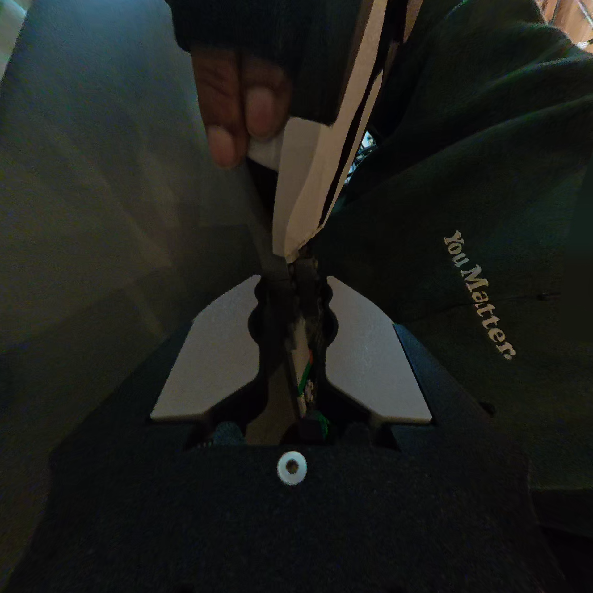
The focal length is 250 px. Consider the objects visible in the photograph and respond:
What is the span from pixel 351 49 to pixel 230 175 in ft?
0.599

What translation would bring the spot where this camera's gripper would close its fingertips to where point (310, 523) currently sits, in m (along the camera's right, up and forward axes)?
(0.004, -0.048, -0.102)

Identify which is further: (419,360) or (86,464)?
(419,360)

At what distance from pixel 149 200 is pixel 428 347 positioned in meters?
0.251

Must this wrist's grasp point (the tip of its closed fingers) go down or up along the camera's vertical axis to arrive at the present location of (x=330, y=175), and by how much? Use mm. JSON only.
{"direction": "up", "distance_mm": 40}

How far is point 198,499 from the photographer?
0.045 meters

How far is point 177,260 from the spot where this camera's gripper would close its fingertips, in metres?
0.079

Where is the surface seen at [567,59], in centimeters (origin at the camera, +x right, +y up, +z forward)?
(24.3, 21.2, 22.3)

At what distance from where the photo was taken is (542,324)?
0.656 ft

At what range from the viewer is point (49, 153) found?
115mm

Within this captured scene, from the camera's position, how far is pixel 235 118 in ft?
0.303

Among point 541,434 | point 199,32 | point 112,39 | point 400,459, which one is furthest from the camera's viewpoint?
point 541,434

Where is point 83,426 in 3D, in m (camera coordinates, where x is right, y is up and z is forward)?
(-0.090, -0.055, 0.105)

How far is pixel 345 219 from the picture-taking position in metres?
0.286

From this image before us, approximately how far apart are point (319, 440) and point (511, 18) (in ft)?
1.429

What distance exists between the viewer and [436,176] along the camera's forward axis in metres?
0.248

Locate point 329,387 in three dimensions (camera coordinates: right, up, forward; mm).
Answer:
(9, -26, 70)

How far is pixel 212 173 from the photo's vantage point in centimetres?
21.0

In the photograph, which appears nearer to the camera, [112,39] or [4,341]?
[4,341]

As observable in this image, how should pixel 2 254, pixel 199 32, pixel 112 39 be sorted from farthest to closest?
pixel 112 39 → pixel 2 254 → pixel 199 32

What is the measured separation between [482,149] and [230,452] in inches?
12.34

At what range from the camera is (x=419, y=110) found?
0.278 metres

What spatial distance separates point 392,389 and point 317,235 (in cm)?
25.2

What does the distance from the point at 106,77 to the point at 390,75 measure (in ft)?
0.941

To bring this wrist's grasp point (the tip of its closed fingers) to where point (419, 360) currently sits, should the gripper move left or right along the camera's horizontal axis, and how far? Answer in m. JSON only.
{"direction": "right", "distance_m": 0.040}

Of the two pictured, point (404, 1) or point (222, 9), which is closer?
point (222, 9)

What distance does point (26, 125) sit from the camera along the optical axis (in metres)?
0.110
